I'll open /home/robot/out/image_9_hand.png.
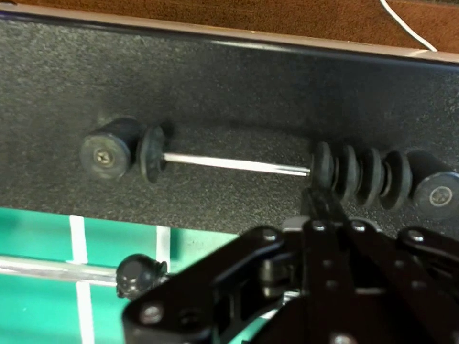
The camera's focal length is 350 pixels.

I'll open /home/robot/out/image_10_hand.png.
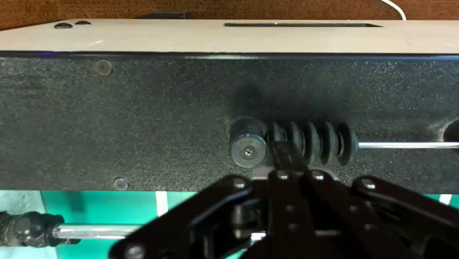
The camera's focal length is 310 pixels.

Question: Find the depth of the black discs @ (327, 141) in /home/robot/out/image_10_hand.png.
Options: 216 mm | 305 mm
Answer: 216 mm

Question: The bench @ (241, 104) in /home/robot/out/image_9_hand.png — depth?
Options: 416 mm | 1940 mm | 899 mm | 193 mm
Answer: 193 mm

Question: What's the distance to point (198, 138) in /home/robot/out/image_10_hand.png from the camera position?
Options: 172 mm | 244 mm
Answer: 244 mm

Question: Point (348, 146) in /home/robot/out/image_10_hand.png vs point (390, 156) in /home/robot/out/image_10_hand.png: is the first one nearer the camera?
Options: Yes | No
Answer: Yes

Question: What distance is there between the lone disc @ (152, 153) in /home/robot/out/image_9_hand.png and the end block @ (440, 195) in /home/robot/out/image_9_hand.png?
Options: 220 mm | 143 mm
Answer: 143 mm

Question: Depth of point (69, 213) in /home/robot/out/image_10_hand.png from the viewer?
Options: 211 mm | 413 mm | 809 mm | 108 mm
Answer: 413 mm

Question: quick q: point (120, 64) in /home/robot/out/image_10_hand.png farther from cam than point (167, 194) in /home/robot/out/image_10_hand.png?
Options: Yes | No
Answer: No

